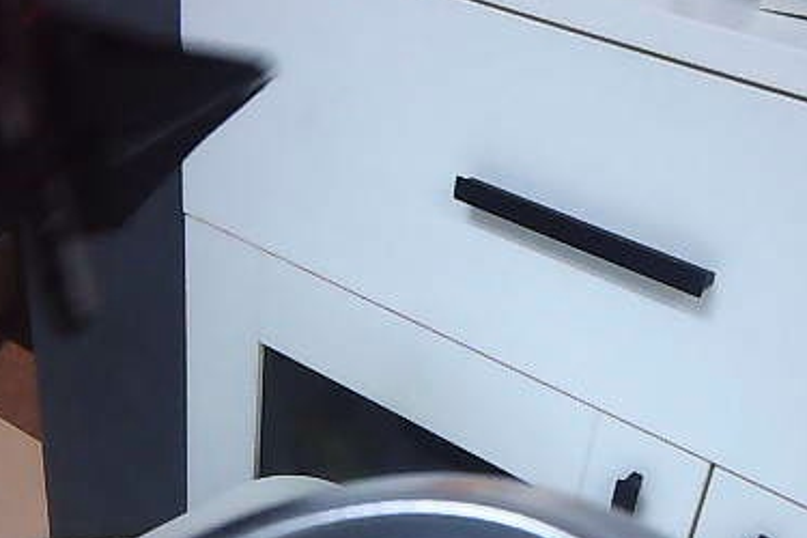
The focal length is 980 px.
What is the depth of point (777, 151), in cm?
42.7
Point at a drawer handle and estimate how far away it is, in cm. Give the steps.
Position in the image: (524, 211)
Edges: (455, 185), (707, 286)
Size in pixels = sqrt((707 - 455)^2 + (286 - 185)^2) = 271 px
True size: about 14.2 cm
Depth = focal length * true size / size in pixels = 980 * 14.2 / 271 = 51.4 cm
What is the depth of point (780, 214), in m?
0.438
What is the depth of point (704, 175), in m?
0.448
